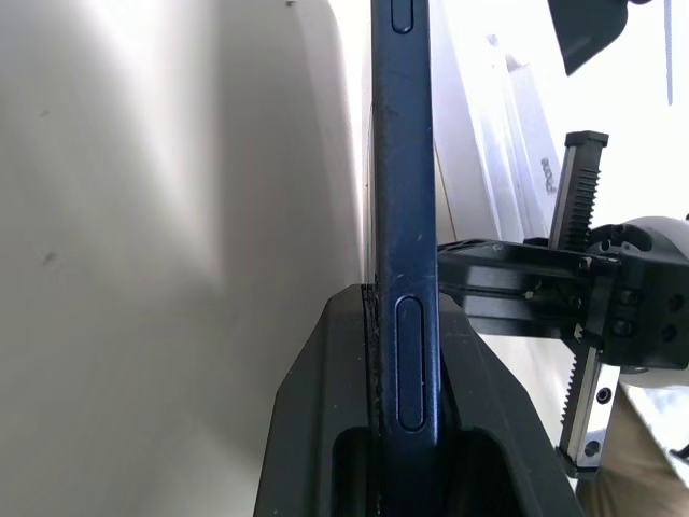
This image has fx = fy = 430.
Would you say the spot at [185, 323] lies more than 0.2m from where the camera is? no
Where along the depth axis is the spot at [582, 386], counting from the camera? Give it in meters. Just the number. 0.148
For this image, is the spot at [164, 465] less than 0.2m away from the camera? yes
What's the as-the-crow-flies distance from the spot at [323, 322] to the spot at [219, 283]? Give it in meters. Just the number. 0.033
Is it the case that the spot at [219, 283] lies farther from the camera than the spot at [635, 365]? no
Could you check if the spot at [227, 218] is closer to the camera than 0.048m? no
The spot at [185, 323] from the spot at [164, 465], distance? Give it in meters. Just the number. 0.028
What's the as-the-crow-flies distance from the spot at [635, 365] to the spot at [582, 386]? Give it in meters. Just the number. 0.019
